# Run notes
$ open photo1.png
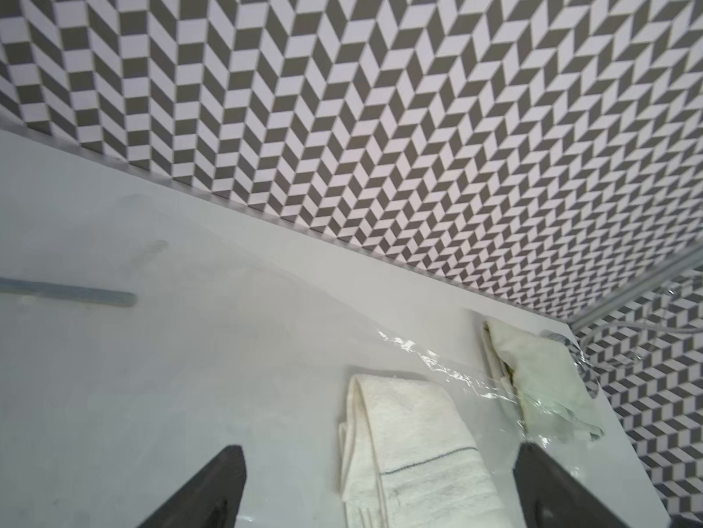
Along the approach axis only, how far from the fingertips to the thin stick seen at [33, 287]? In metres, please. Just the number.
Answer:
0.176
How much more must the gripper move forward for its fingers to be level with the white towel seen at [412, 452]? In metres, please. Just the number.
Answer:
0.161
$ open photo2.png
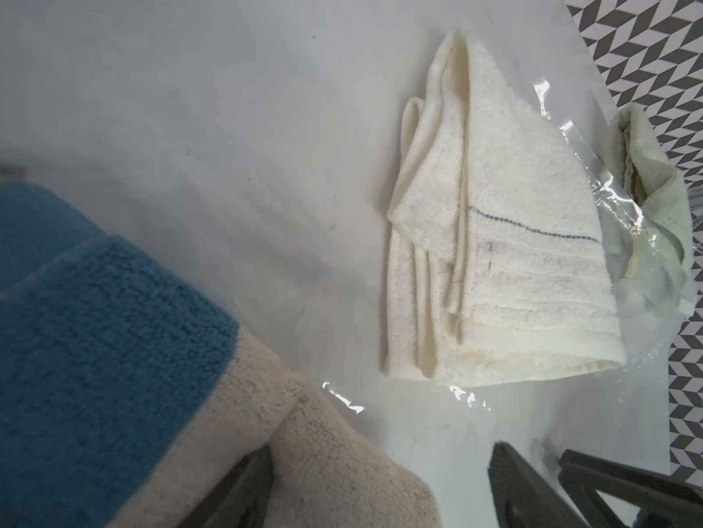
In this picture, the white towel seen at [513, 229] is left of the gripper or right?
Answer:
right
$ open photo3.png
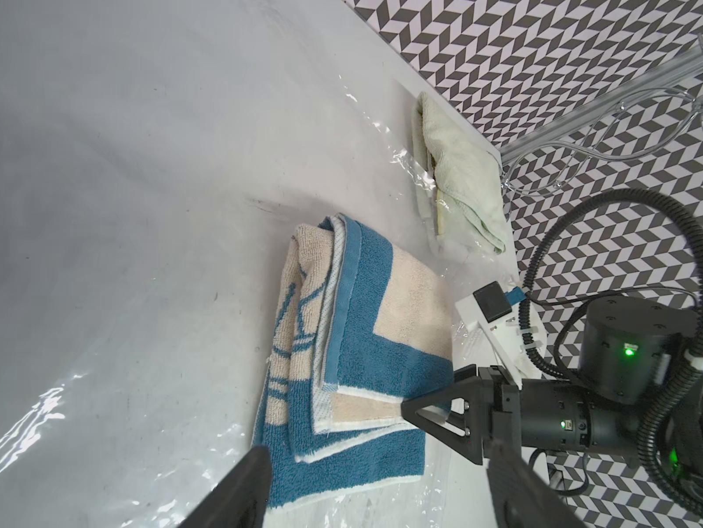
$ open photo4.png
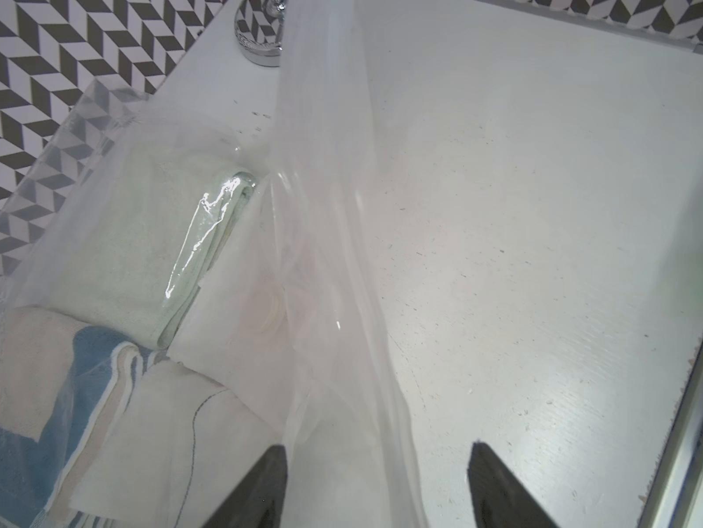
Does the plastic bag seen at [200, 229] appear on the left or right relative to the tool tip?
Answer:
left
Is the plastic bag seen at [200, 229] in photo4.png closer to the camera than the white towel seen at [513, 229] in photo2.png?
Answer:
no
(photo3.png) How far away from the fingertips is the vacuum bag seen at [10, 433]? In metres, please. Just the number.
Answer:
0.177
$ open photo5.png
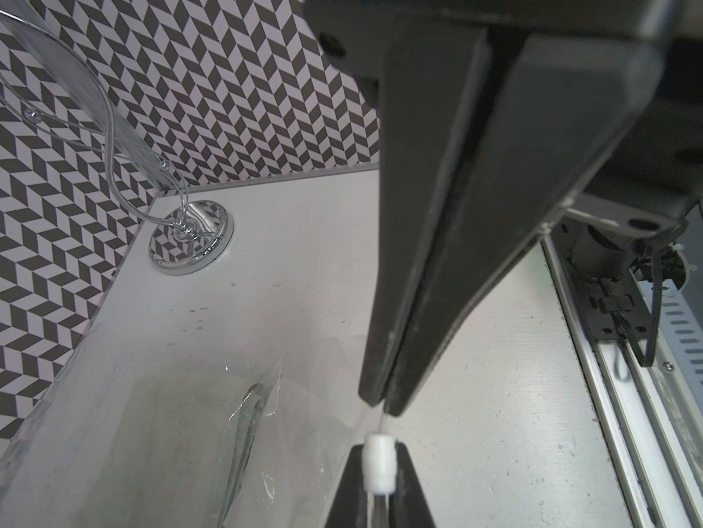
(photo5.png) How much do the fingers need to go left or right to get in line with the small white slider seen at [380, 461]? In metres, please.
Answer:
right 0.007
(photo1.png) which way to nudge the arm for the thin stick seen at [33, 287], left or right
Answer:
left
